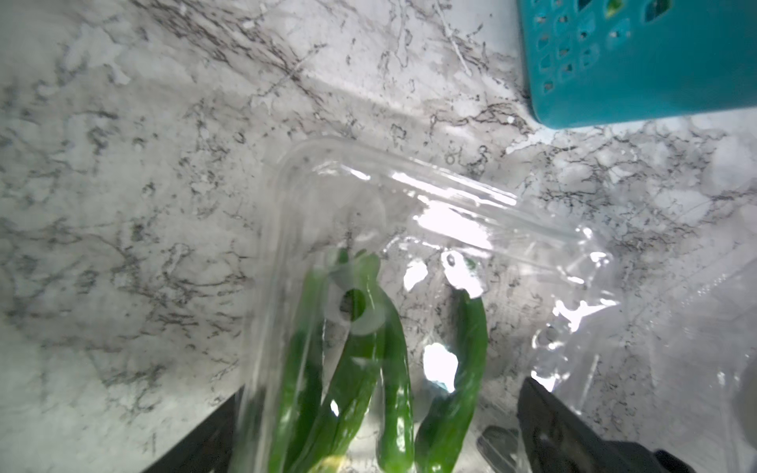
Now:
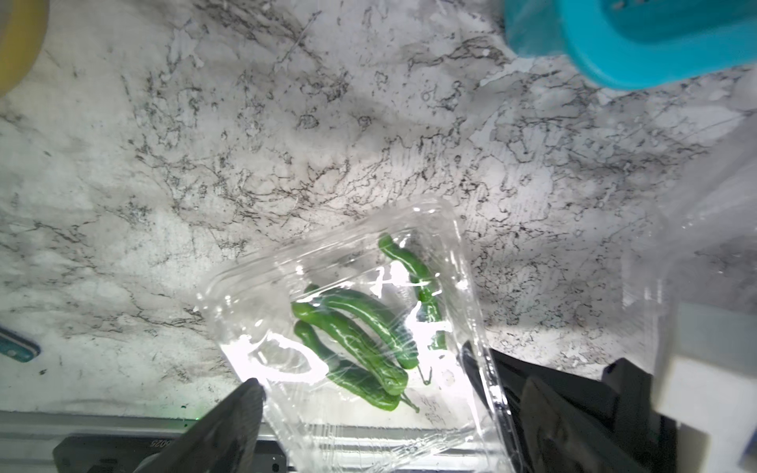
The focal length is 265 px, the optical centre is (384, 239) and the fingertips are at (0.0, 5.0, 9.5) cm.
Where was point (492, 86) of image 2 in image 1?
[518, 155]
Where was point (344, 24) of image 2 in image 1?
[355, 64]
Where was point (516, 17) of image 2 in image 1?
[540, 88]
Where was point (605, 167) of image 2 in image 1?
[622, 245]
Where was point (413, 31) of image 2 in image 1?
[436, 86]
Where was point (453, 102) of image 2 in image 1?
[479, 168]
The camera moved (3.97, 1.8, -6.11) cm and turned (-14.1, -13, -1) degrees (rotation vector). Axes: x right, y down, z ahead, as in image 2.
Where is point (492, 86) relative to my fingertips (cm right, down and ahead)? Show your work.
Same point in image 1: (518, 155)
Lens distortion: small
With the camera's turn undone = (518, 155) rotated by (14.1, 13, 1) degrees = (634, 55)
Shift in x = 634 − 492 = 142 px
Pixels from centre = 634 − 384 = 250 px
Depth = (focal length × move right − pixels from centre × move ahead) / shift = (265 × 3.97 − 250 × (-6.11)) / 142 = (1052.05 − (-1527.5)) / 142 = 2579.55 / 142 = 18.2 cm
Right of the camera ≈ 7.4 cm
Down from the camera ≈ -9.9 cm
Offset = (right, down, depth) − fingertips = (7.4, -9.9, 18.2) − (0.0, 5.0, 9.5) = (7.4, -14.9, 8.7) cm
Would the fingertips close on that exact spot? no
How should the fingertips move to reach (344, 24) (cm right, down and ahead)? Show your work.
Same point in image 1: (355, 64)
Lens distortion: small
With the camera's turn undone = (355, 64) rotated by (14.1, 13, 1) degrees = (420, -51)
Shift in x = 420 − 344 = 76 px
Pixels from centre = 420 − 384 = 36 px
Depth = (focal length × move right − pixels from centre × move ahead) / shift = (265 × 3.97 − 36 × (-6.11)) / 76 = (1052.05 − (-219.96)) / 76 = 1272.01 / 76 = 16.7 cm
Right of the camera ≈ -2.6 cm
Down from the camera ≈ -12.7 cm
Offset = (right, down, depth) − fingertips = (-2.6, -12.7, 16.7) − (0.0, 5.0, 9.5) = (-2.6, -17.7, 7.2) cm
Would the fingertips close on that exact spot? no
